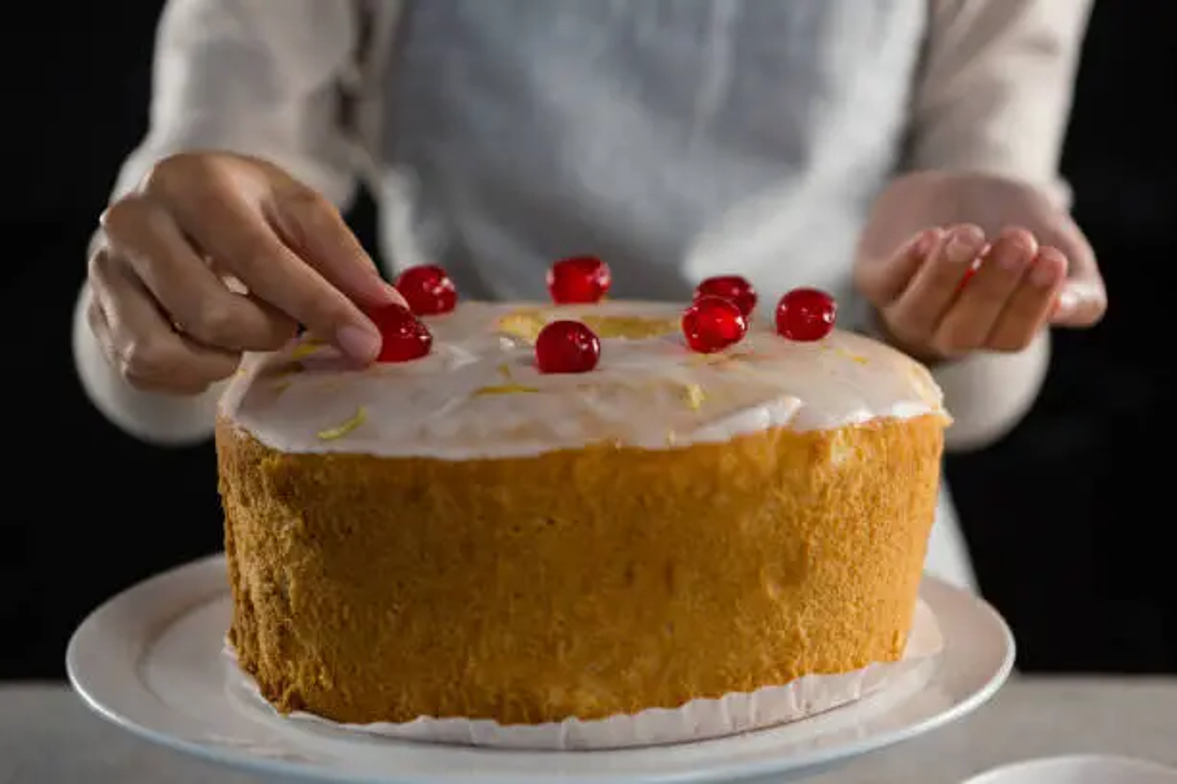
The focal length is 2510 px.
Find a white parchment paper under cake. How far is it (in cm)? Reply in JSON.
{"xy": [652, 723], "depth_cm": 78.3}
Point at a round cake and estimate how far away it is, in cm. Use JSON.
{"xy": [570, 515], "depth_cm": 77.4}
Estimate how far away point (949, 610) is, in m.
0.894
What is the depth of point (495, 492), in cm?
77.0
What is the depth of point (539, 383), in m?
0.782
